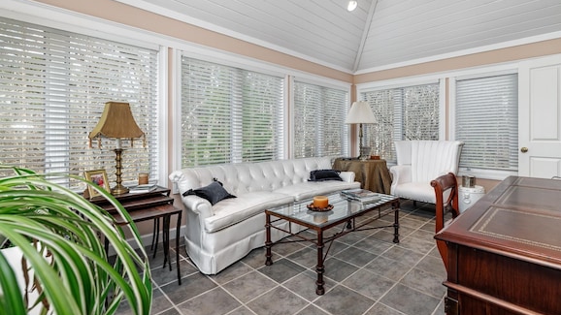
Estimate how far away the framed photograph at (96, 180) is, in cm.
226.5
